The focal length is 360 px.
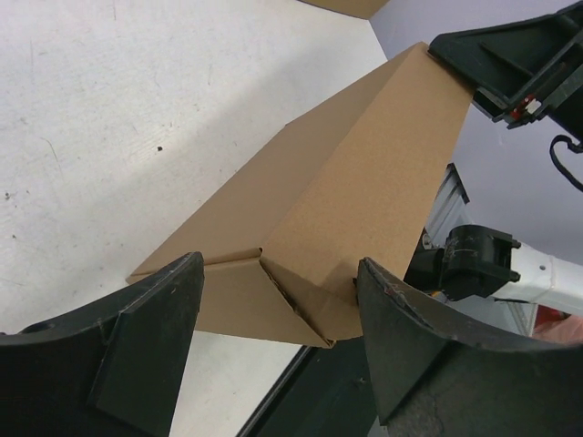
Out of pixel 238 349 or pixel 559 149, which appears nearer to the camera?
pixel 238 349

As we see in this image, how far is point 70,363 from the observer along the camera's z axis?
6.1 cm

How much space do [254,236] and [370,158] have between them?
3.22 inches

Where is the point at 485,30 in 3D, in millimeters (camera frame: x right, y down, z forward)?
(147, -144, 265)

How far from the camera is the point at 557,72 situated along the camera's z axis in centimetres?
25.3

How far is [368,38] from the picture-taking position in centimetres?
60.4

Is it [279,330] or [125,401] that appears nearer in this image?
[125,401]

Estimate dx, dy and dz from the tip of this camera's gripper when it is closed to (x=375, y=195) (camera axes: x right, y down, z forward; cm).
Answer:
(5.0, -3.1, 3.8)

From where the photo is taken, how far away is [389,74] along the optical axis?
0.257 meters

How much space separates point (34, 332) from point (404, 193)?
0.576ft

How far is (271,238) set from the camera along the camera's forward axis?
0.151m

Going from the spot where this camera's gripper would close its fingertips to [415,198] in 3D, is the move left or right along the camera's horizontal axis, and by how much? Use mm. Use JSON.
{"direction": "right", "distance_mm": 76}

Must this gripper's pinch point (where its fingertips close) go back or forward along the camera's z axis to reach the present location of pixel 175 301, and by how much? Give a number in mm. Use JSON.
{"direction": "back", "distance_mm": 34}

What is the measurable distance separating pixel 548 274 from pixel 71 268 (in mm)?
489

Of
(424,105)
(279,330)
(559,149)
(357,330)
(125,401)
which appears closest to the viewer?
(125,401)

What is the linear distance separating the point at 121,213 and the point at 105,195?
19mm

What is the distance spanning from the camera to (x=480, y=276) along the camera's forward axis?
0.422 meters

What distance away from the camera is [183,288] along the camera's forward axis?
4.86 inches

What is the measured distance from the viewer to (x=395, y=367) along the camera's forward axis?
9.2 cm

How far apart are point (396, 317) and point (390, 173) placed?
124 millimetres

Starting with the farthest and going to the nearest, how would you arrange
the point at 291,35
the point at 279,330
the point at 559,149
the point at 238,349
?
the point at 559,149 > the point at 291,35 > the point at 238,349 > the point at 279,330

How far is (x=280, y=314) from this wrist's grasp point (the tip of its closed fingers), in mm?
33

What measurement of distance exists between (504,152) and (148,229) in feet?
2.144

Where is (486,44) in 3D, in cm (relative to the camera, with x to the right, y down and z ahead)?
(15.0, -13.5, 26.8)

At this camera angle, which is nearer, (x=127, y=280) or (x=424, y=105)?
(x=424, y=105)

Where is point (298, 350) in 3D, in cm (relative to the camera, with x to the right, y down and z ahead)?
(1.0, 14.0, 39.1)

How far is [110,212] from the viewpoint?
288 mm
